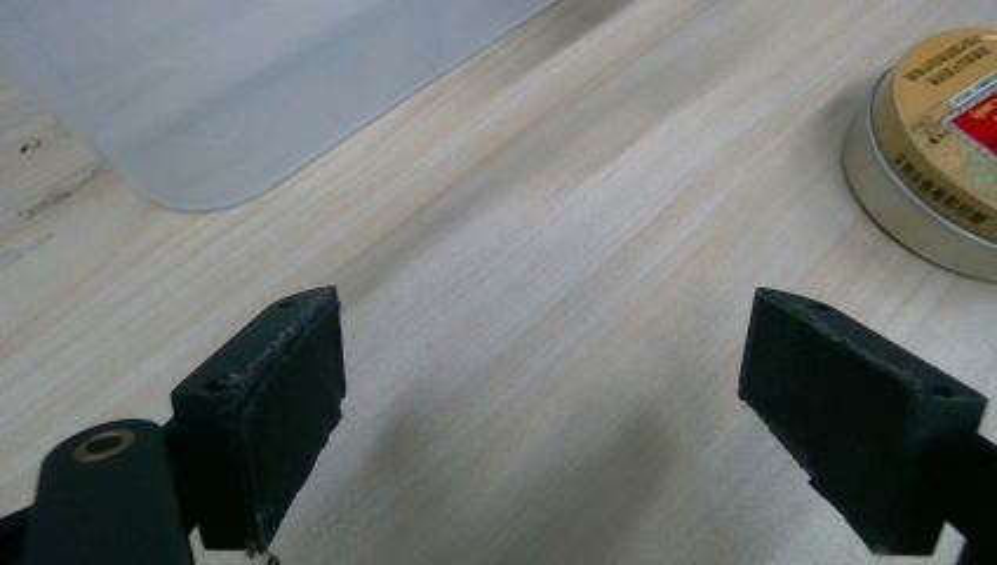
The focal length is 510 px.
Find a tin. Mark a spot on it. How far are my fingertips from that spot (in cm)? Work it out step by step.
Where the fingertips would meet: at (542, 316), depth: about 11.4 cm
Tin: at (941, 147), depth: about 12.3 cm
Forward = object depth - fingertip depth = 12.3 - 11.4 = 0.9 cm
Right of the fingertips: about 9.8 cm
Down from the fingertips: about -4.0 cm
Straight-line distance = sqrt(forward^2 + right^2 + down^2) = sqrt(0.9^2 + 9.8^2 + (-4.0)^2) = 10.6 cm
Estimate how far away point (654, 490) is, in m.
0.113
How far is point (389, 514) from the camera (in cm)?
11.1
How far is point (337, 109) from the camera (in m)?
0.159
